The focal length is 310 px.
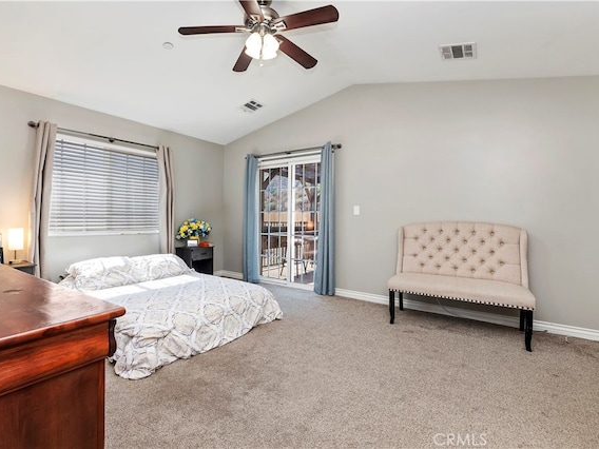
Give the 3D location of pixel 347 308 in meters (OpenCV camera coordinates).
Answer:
(0.59, 1.04, 3.83)

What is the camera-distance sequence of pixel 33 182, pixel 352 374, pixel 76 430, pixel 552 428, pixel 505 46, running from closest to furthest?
pixel 76 430, pixel 552 428, pixel 352 374, pixel 505 46, pixel 33 182

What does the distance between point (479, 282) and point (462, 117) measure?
1.86m

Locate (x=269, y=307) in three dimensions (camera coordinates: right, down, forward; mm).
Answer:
(-329, 902, 3351)

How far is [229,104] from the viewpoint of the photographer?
4227mm

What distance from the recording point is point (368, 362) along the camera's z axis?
2449mm

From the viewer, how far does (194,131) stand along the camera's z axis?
4.87 m

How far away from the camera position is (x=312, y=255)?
476 cm

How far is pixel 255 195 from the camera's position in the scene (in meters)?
5.17

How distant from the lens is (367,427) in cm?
170

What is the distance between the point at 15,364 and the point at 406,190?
12.6 feet

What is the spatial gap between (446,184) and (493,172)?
470 mm

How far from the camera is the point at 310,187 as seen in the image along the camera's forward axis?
4.74m

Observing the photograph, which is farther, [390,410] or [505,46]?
[505,46]

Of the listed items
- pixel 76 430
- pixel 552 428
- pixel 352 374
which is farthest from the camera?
pixel 352 374

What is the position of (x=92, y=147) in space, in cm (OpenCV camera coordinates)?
(-263, -98, 388)

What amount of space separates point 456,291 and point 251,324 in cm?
201

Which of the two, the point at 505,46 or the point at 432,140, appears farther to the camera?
the point at 432,140

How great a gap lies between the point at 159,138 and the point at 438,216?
405 centimetres

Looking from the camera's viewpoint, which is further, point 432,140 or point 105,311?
point 432,140

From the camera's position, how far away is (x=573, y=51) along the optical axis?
8.62 ft

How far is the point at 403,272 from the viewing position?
3618mm

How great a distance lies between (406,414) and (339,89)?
12.8ft
